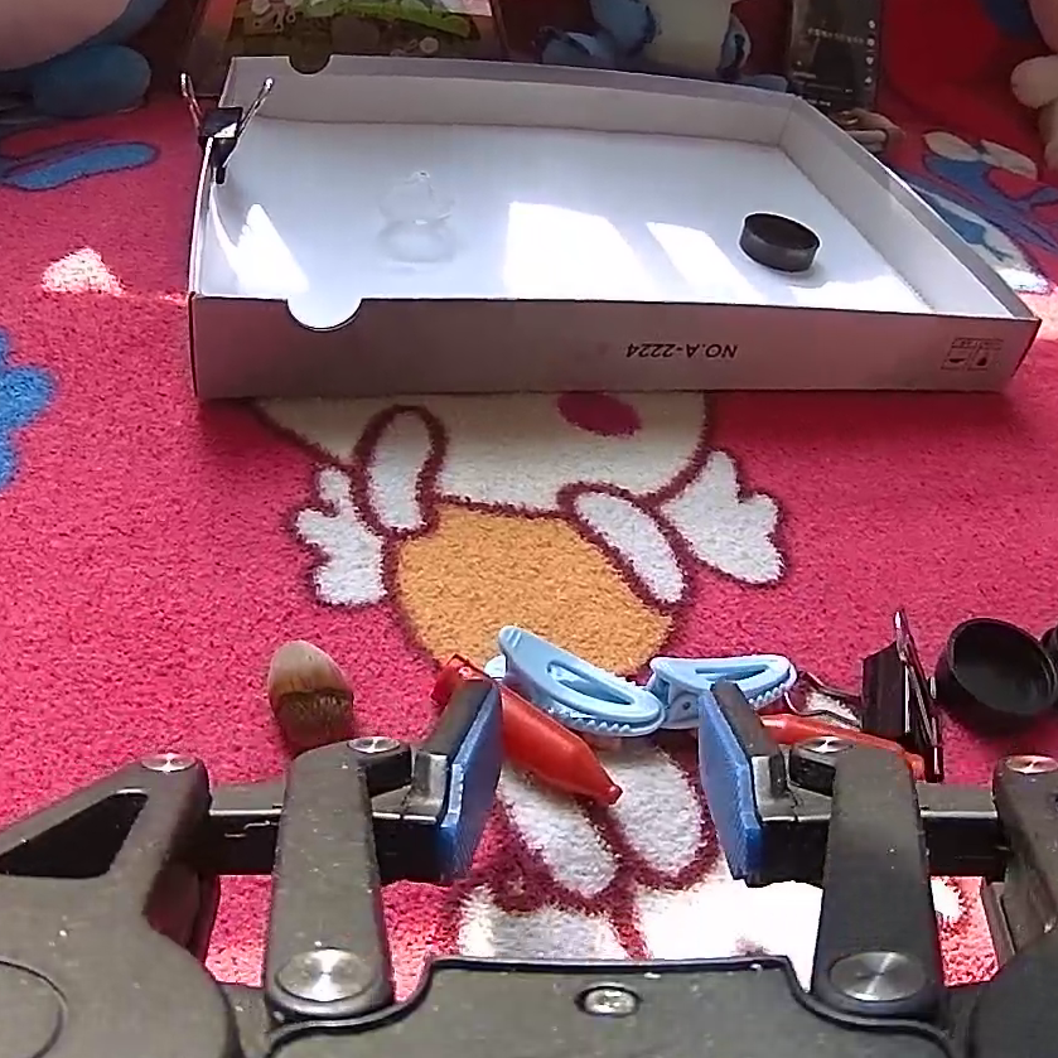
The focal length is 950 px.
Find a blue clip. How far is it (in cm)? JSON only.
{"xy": [583, 695], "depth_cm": 19.8}
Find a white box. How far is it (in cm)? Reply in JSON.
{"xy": [603, 194], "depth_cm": 40.9}
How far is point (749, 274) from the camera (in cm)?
38.3
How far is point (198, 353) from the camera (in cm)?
24.6
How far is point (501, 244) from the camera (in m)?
0.355
